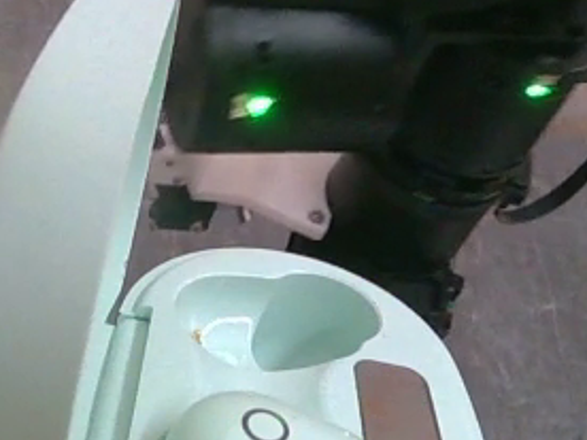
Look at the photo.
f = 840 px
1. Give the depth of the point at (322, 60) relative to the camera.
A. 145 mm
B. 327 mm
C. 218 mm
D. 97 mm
C
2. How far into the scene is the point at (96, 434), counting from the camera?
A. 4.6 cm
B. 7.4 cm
B
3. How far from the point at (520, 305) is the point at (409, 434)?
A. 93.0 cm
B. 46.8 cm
B
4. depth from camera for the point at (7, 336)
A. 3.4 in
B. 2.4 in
B
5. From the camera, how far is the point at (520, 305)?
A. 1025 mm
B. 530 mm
B
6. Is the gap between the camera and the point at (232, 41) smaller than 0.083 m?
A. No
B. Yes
A
